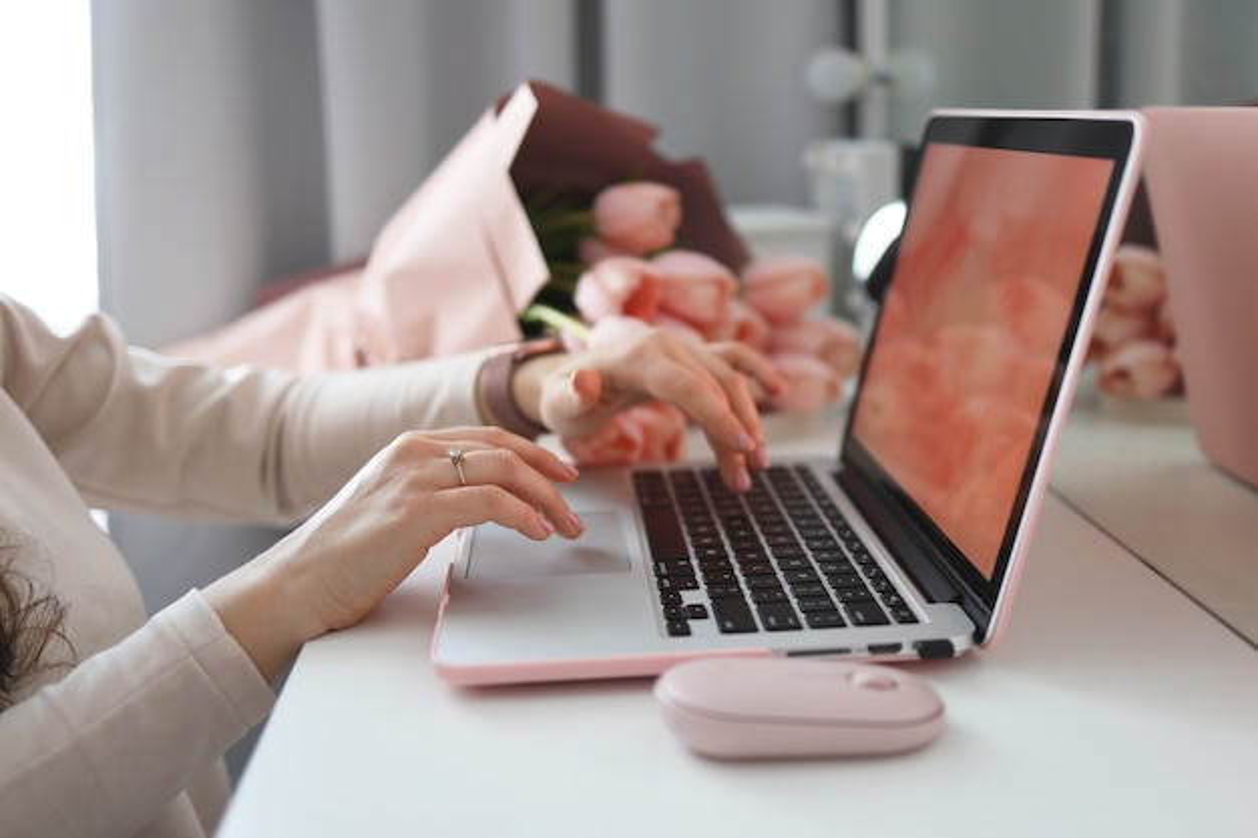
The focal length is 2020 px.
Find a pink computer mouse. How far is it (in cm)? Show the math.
Location: (796, 708)
Edges: (656, 698), (943, 714)
Size in pixels = √((943 - 656)² + (714 - 698)²) = 287 px
Real size ≈ 9.8 cm
Depth = focal length × real size / size in pixels = 2020 × 9.8 / 287 = 69.0 cm
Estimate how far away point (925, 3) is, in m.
1.356
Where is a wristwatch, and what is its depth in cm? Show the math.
Location: (501, 384)
Edges: (501, 427), (525, 340)
Size in pixels = √((525 - 501)² + (427 - 340)²) = 90 px
Real size ≈ 4.5 cm
Depth = focal length × real size / size in pixels = 2020 × 4.5 / 90 = 101.0 cm
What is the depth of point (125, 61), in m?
1.230
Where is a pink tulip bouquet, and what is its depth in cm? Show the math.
Location: (555, 270)
Edges: (163, 348), (820, 270)
Size in pixels = √((820 - 163)² + (348 - 270)²) = 662 px
Real size ≈ 36.9 cm
Depth = focal length × real size / size in pixels = 2020 × 36.9 / 662 = 112.6 cm
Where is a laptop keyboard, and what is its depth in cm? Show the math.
Location: (758, 555)
Edges: (644, 519), (915, 615)
Size in pixels = √((915 - 644)² + (615 - 519)²) = 288 px
Real size ≈ 11.8 cm
Depth = focal length × real size / size in pixels = 2020 × 11.8 / 288 = 82.8 cm
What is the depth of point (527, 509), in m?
0.799
